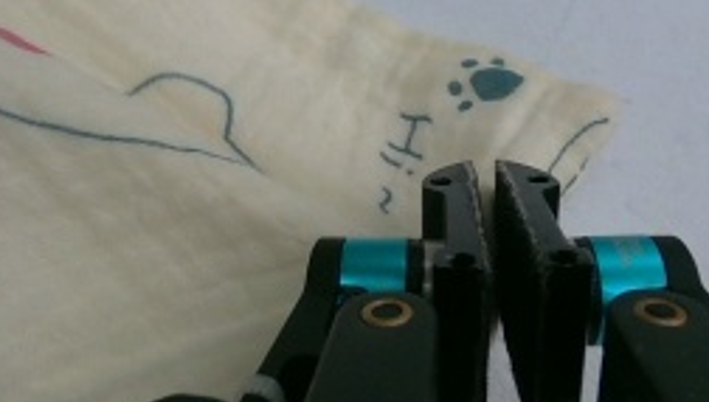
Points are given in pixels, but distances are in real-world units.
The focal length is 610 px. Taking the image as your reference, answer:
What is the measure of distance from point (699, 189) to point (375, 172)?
0.295ft

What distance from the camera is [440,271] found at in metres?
0.076

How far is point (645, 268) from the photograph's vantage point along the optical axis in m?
0.075

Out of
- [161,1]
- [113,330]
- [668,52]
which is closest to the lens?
[113,330]

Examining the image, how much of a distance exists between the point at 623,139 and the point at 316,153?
8.3 centimetres

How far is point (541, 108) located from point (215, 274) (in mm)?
88

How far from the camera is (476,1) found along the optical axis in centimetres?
16.1

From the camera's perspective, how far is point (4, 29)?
0.436ft

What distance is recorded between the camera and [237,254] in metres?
0.101

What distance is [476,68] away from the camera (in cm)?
13.4

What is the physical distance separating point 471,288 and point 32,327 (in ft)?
0.256

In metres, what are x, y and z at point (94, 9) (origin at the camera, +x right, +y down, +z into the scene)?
(-0.056, -0.042, 0.139)

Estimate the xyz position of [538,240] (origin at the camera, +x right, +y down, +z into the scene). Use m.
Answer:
(0.024, 0.005, 0.077)

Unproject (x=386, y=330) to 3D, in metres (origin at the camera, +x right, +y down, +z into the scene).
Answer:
(0.004, 0.014, 0.066)

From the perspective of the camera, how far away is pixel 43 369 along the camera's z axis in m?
0.108

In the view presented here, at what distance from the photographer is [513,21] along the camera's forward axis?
0.526 feet

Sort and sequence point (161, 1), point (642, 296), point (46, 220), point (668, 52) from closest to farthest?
point (642, 296) → point (46, 220) → point (161, 1) → point (668, 52)

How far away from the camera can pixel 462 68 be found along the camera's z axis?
0.133m

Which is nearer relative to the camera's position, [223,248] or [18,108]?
[223,248]

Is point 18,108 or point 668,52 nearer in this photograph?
point 18,108

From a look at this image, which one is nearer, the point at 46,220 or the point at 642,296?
the point at 642,296

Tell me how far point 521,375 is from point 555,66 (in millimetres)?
100

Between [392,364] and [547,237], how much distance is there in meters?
0.030
